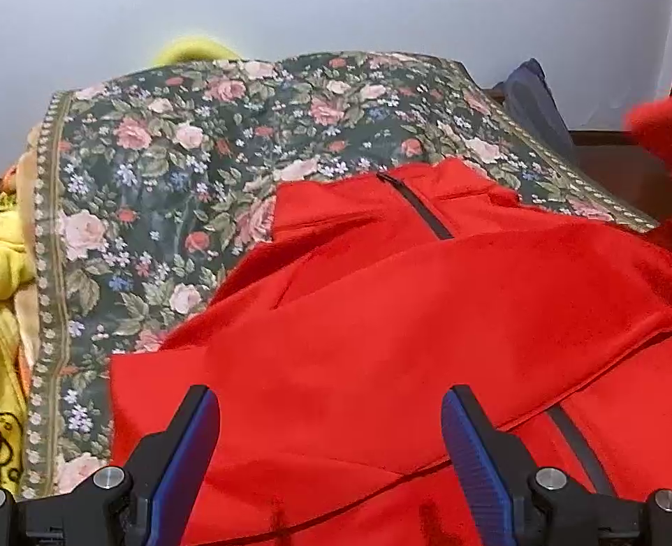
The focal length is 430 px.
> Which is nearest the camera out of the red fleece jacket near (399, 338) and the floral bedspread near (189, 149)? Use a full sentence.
The red fleece jacket near (399, 338) and the floral bedspread near (189, 149) differ in depth, and the closer of them is the red fleece jacket.
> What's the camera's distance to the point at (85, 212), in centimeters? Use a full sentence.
The depth of the point at (85, 212) is 39.8cm.
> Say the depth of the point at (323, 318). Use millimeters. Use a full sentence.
The point at (323, 318) is at a depth of 288mm.
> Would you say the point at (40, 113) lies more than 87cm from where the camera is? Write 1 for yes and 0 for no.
1
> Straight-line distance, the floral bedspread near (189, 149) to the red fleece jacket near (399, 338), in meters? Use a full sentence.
In the real scene, the floral bedspread near (189, 149) and the red fleece jacket near (399, 338) are separated by 0.359m, point to point.
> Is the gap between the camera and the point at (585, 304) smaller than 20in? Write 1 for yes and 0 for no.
1
